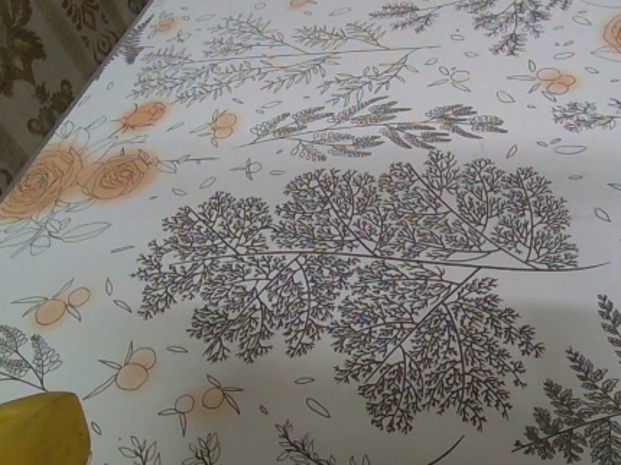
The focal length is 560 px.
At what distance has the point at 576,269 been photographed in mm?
172

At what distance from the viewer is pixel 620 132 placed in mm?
201

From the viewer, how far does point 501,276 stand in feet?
0.58

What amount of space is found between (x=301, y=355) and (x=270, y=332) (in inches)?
0.55

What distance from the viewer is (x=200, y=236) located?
21.9cm

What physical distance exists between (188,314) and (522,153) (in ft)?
0.44

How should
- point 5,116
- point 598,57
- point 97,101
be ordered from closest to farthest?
point 598,57 → point 97,101 → point 5,116

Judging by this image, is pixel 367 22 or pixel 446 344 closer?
pixel 446 344

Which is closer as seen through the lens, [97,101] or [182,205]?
[182,205]

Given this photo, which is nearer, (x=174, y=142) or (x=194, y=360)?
(x=194, y=360)

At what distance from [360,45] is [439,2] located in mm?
51

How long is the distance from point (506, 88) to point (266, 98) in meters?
0.11

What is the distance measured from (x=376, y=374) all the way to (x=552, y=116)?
125 millimetres

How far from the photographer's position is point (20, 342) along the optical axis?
0.21m

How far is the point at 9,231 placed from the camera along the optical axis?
24.6cm

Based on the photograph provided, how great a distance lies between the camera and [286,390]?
0.564ft

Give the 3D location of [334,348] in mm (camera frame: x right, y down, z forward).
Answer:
(8, 36, 177)

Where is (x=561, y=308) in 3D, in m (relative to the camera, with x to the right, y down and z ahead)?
(0.076, 0.023, 0.166)

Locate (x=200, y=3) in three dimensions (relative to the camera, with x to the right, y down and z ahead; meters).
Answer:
(-0.066, -0.137, 0.335)

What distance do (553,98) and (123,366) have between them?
19.0 cm

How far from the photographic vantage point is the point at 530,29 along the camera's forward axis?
250 mm

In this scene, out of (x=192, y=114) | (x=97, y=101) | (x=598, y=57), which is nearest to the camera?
(x=598, y=57)

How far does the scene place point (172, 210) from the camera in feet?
0.76
